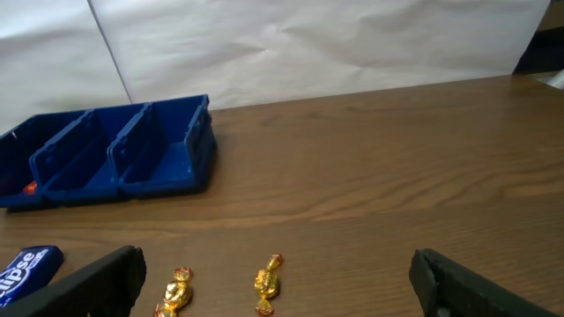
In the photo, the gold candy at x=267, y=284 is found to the left of the gripper.
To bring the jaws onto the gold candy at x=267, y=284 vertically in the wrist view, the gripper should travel 145 mm down.
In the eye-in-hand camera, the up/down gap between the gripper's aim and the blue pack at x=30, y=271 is 151 mm down.
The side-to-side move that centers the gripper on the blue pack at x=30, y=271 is 244 mm left.
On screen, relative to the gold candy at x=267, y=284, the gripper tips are higher.
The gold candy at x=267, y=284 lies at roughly 256 mm from the camera.
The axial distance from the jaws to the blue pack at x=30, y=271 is 115 mm.
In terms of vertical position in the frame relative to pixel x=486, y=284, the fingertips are further up.
